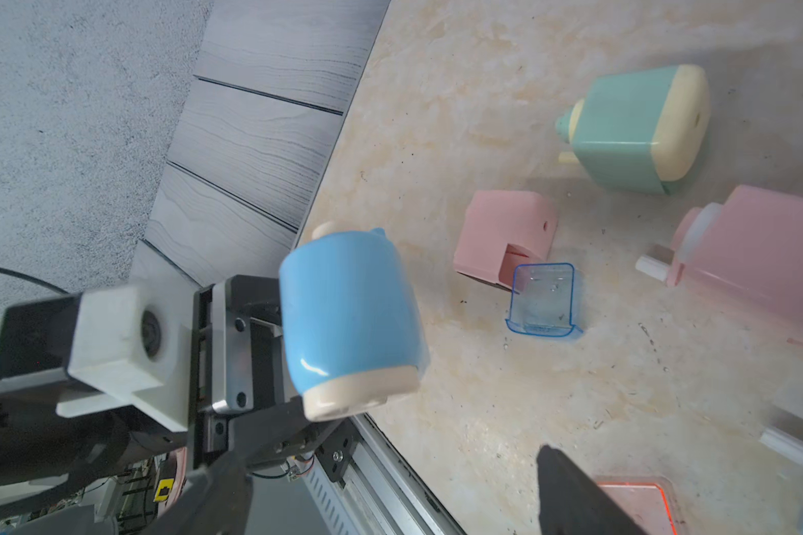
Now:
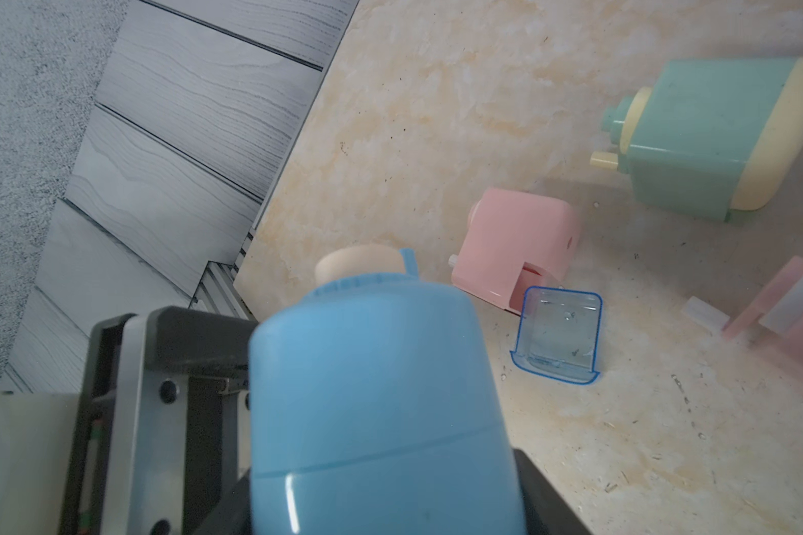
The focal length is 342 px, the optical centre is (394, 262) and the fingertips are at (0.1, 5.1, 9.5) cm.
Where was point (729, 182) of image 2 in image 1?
[647, 160]
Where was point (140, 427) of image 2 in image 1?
[227, 340]
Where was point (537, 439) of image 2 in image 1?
[536, 393]
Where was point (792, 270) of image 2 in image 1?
[690, 216]
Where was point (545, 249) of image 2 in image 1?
[523, 232]
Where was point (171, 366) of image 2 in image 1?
[240, 308]
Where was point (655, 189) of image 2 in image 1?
[602, 173]
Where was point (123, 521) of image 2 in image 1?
[224, 388]
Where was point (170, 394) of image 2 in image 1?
[240, 326]
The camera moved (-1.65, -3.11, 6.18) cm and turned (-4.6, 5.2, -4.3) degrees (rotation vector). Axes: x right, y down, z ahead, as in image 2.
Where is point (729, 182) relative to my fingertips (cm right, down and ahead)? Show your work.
Same point in image 1: (647, 160)
Lens distortion: small
Corrected for the turn = (647, 160) rotated by (4.6, -5.2, 4.3) degrees = (615, 154)
Shift in x = 615 − 729 = -114 px
Pixels from centre = 615 − 394 = 221 px
Depth = (focal length × move right − pixels from centre × move ahead) / shift = (342 × (-1.65) − 221 × 6.18) / (-114) = (-564.3 − 1365.78) / (-114) = -1930.08 / (-114) = 16.9 cm
Right of the camera ≈ 16.6 cm
Down from the camera ≈ -3.7 cm
Offset = (right, down, depth) − fingertips = (16.6, -3.7, 16.9) − (0.1, 5.1, 9.5) = (16.5, -8.8, 7.4) cm
If I closed now, would that point be between the fingertips? no
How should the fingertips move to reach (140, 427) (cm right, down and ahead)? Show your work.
Same point in image 1: (227, 340)
Lens distortion: small
Corrected for the turn = (227, 340) rotated by (4.6, -5.2, 4.3) degrees = (185, 300)
Shift in y = 300 − 427 = -127 px
Pixels from centre = 300 − 262 = 38 px
Depth = (focal length × move down − pixels from centre × move ahead) / shift = (342 × (-3.11) − 38 × 6.18) / (-127) = (-1063.62 − 234.84) / (-127) = -1298.46 / (-127) = 10.2 cm
Right of the camera ≈ -7.6 cm
Down from the camera ≈ 4.6 cm
Offset = (right, down, depth) − fingertips = (-7.6, 4.6, 10.2) − (0.1, 5.1, 9.5) = (-7.7, -0.5, 0.7) cm
If I closed now, would that point be between the fingertips? no
